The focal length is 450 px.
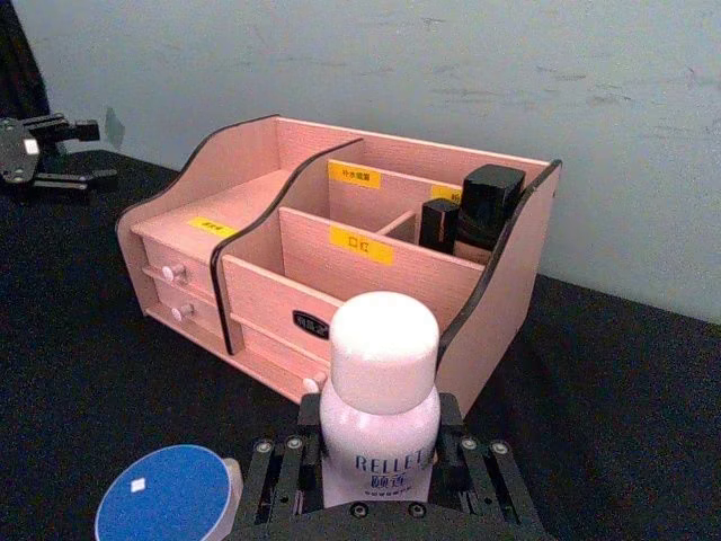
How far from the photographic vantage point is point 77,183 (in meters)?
0.35

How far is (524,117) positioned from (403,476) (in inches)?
14.15

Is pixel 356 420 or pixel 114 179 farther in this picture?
pixel 114 179

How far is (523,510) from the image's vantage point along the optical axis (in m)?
0.11

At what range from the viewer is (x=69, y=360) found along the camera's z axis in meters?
0.34

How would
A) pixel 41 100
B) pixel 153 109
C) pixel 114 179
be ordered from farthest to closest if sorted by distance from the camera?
pixel 41 100 > pixel 153 109 > pixel 114 179

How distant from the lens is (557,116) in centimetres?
38.6

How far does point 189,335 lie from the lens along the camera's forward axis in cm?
35.5

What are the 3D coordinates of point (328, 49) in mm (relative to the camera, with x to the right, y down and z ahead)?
(-32, -242, 482)

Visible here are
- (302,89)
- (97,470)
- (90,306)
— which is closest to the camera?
(97,470)

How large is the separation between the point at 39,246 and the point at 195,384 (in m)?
0.32

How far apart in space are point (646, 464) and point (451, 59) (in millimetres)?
359

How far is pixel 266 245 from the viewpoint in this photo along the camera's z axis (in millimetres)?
326

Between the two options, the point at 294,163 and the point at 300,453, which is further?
the point at 294,163

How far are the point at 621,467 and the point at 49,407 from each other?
366mm

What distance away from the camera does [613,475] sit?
0.831ft

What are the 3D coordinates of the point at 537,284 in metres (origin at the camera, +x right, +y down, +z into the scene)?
(0.173, 0.013, 0.425)

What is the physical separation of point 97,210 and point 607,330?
60.9cm

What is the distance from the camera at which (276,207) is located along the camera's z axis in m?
0.32

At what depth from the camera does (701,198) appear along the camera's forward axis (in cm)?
35.4

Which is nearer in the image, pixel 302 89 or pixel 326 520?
pixel 326 520

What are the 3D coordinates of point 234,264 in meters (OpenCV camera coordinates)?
(-0.079, -0.004, 0.287)
